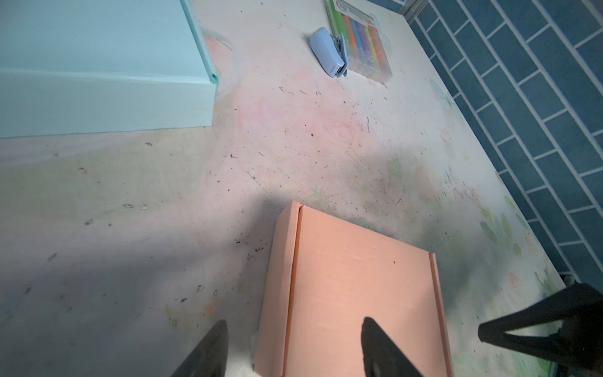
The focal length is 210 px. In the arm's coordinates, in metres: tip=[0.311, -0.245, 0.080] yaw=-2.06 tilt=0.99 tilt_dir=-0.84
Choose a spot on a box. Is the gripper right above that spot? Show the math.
Box: pixel (344, 274)
Going straight down, the gripper lands at: (245, 322)
Gap right in the picture ≈ 0.056 m
Gap up in the picture ≈ 0.029 m
Picture right, in the arm's axes = (cos(yaw), sin(yaw)) = (cos(-2.06), sin(-2.06)) = (-0.470, -0.883)
Picture up, in the arm's axes = (-sin(yaw), cos(yaw)) = (0.883, -0.470)
Move = gap right * picture right + gap up * picture up = 0.056 * (-0.470, -0.883) + 0.029 * (0.883, -0.470) = (-0.001, -0.063) m
Goal = tip + move = (0.311, -0.245) + (-0.001, -0.063) = (0.310, -0.308) m
Distance to move = sqrt((-0.001)^2 + (-0.063)^2) = 0.063 m
Lined up (within 0.02 m)? 0.063 >= 0.02, so no
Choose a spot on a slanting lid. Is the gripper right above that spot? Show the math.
Slanting lid: pixel (91, 37)
Going straight down, the gripper lands at: (245, 322)
Gap right in the picture ≈ -0.121 m
Gap up in the picture ≈ 0.148 m
Picture right, in the arm's axes = (cos(yaw), sin(yaw)) = (cos(-2.06), sin(-2.06)) = (-0.470, -0.883)
Picture up, in the arm's axes = (-sin(yaw), cos(yaw)) = (0.883, -0.470)
Move = gap right * picture right + gap up * picture up = -0.121 * (-0.470, -0.883) + 0.148 * (0.883, -0.470) = (0.188, 0.037) m
Goal = tip + move = (0.311, -0.245) + (0.188, 0.037) = (0.499, -0.208) m
Distance to move = sqrt(0.188^2 + 0.037^2) = 0.192 m
Lined up (within 0.02 m)? 0.192 >= 0.02, so no
